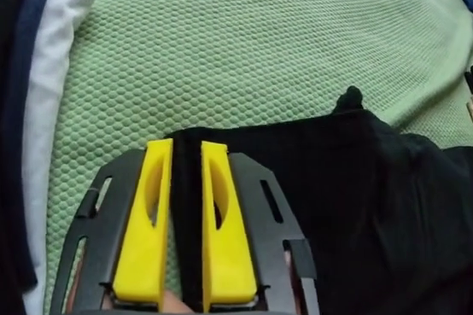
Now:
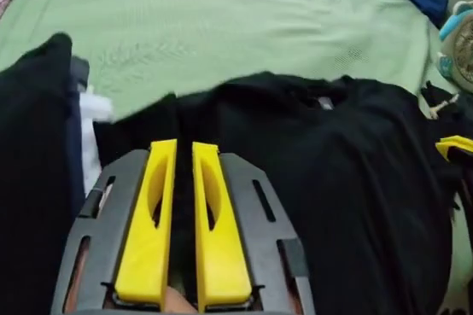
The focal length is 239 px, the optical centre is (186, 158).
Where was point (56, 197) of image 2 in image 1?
out of view
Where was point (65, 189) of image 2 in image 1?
[4, 57]
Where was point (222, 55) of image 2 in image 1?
out of view
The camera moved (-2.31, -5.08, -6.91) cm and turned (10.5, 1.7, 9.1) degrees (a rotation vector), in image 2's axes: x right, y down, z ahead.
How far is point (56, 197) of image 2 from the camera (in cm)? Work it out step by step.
In image 1: out of view, so can't triangulate
Depth by eye ≈ 18.8 cm
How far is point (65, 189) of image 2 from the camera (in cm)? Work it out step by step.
In image 1: (4, 57)
Lens distortion: too large to triangulate
Depth by eye ≈ 19.5 cm
